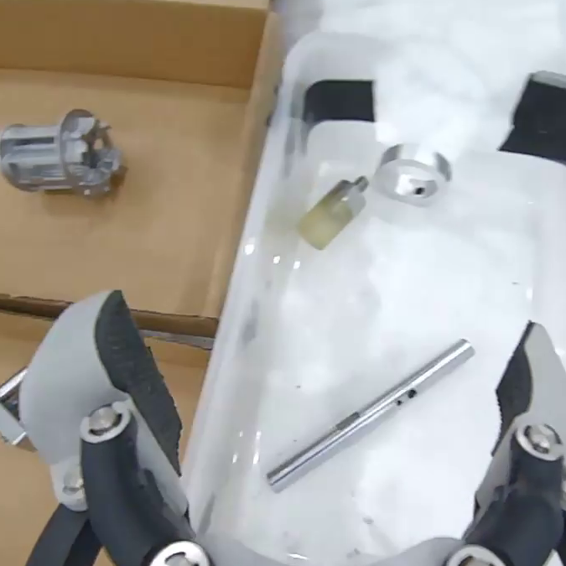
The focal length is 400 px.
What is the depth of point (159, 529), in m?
0.066
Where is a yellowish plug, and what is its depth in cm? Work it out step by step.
Location: (333, 212)
Opposite edges: (305, 241), (366, 178)
Apparent size = sqrt((366 - 305)**2 + (241 - 178)**2) = 88 px
Real size ~ 6.5 cm
Distance from the camera = focal length * real size / apparent size = 400 * 6.5 / 88 = 29.5 cm
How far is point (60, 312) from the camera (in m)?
0.204
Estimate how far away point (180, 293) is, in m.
0.274
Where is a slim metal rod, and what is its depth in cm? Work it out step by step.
Location: (376, 412)
Opposite edges: (270, 484), (472, 345)
Apparent size = sqrt((472 - 270)**2 + (484 - 345)**2) = 245 px
Real size ~ 15.6 cm
Distance from the camera = focal length * real size / apparent size = 400 * 15.6 / 245 = 25.5 cm
